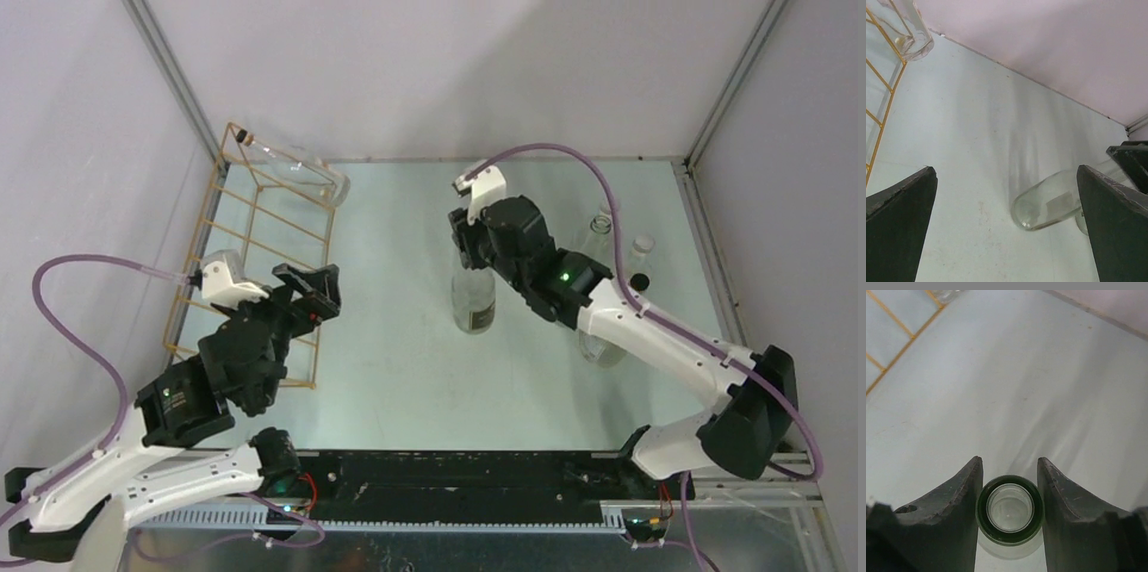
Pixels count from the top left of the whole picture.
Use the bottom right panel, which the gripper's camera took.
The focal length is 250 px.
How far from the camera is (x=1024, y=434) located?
43.4cm

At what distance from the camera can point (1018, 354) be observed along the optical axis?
48.8 centimetres

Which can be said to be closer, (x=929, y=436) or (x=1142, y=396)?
(x=929, y=436)

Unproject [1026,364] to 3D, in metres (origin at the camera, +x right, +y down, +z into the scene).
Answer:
(0.037, -0.125, 0.480)

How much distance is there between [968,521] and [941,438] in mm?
341

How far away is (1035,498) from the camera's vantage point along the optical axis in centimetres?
11.4

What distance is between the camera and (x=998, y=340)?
496mm

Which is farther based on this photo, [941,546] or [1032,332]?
[1032,332]

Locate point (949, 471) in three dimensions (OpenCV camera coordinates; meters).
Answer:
(-0.092, 0.066, 0.408)

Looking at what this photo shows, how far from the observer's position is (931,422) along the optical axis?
43.5 cm

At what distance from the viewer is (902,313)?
20.06 inches

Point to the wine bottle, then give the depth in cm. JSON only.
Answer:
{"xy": [1010, 508], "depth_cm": 11.2}

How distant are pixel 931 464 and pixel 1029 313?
36.2 cm

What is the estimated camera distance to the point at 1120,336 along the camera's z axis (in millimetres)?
512

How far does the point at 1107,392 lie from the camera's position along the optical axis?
46.7 cm

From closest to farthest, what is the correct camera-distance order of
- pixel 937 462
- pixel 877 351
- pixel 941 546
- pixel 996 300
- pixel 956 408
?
1. pixel 941 546
2. pixel 937 462
3. pixel 956 408
4. pixel 877 351
5. pixel 996 300

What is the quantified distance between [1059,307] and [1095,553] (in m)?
0.566

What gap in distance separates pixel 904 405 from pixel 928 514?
0.413 m
